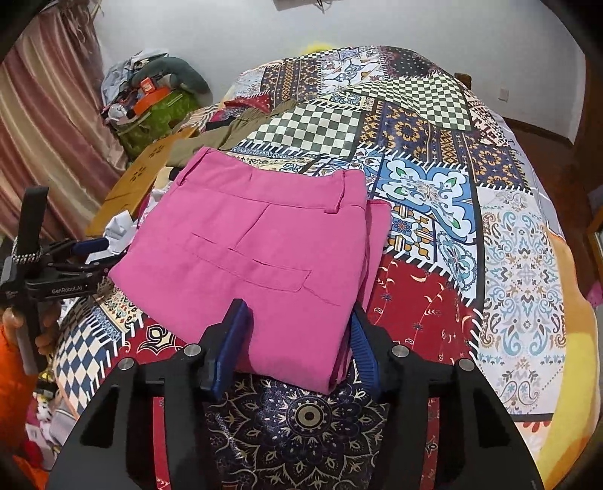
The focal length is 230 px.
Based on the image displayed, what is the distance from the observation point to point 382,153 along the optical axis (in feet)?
0.961

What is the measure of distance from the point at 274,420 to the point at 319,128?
0.350 metres

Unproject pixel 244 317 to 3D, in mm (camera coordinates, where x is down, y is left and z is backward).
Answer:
(32, 24, -105)

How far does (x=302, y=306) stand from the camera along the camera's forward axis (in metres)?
0.120

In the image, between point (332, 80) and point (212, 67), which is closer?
point (332, 80)

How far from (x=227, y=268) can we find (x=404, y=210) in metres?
0.165

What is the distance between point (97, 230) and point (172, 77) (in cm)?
127.0

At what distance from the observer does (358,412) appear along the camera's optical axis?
0.290 feet

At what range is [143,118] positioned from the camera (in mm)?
1135

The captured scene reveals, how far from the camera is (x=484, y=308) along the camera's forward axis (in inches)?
5.91

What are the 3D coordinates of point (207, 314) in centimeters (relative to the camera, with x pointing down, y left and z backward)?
(3.6, 4.9, -12.1)

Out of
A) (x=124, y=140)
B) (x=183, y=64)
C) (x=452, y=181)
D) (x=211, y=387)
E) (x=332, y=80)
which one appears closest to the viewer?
(x=211, y=387)

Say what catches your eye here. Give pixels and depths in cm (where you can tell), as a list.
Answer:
- striped curtain (49, 124)
- patchwork bedspread (445, 181): 25.9 cm

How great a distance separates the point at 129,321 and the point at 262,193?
0.493ft

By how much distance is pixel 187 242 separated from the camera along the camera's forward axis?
0.159 metres

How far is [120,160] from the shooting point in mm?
1331

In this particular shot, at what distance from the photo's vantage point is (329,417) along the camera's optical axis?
3.41 inches

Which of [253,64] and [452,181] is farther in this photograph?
[253,64]
